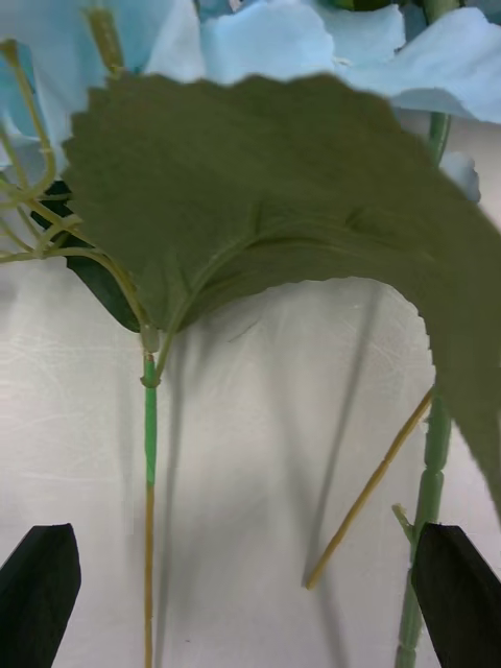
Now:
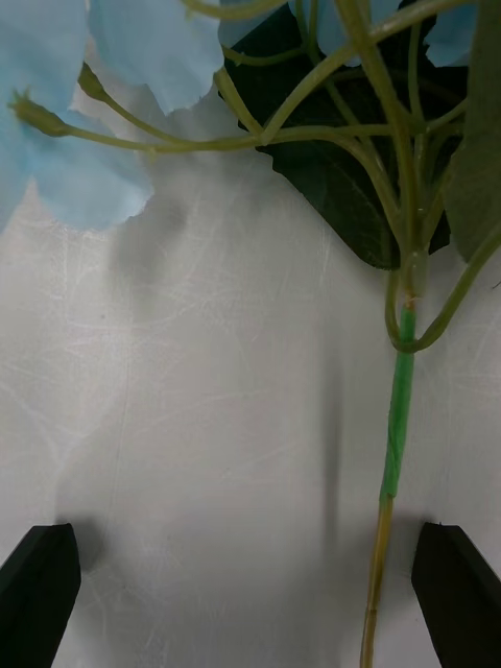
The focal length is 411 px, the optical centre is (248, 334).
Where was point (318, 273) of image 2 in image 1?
[113, 332]
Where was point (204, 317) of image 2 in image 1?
[31, 363]
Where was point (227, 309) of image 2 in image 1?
[48, 357]
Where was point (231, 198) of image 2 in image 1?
[49, 280]
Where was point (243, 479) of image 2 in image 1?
[64, 478]
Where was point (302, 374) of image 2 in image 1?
[104, 401]
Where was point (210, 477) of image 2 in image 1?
[39, 478]
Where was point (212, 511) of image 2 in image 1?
[41, 503]
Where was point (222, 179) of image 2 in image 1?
[42, 266]
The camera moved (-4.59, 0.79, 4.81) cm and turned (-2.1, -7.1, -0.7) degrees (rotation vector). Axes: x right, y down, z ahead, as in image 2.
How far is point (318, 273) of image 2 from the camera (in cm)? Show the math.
Match in image 1: (113, 332)
Lens distortion: small
Without the rotation = (113, 332) rotated by (2.1, 7.1, 0.7) degrees = (168, 316)
Disparity in x = 168 − 318 = -150 px
Pixels from centre = 168 − 248 = -80 px
Depth = (focal length × move right − pixels from centre × move ahead) ÷ disparity = (411 × (-4.59) − (-80) × 4.81) ÷ (-150) = (-1886.49 − (-384.8)) ÷ (-150) = -1501.69 ÷ (-150) = 10.0 cm
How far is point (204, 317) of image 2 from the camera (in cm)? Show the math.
Match in image 1: (31, 363)
Lens distortion: small
Without the rotation = (31, 363) rotated by (2.1, 7.1, 0.7) degrees = (93, 345)
Disparity in x = 93 − 204 = -111 px
Pixels from centre = 93 − 248 = -155 px
Depth = (focal length × move right − pixels from centre × move ahead) ÷ disparity = (411 × (-4.59) − (-155) × 4.81) ÷ (-111) = (-1886.49 − (-745.55)) ÷ (-111) = -1140.94 ÷ (-111) = 10.3 cm
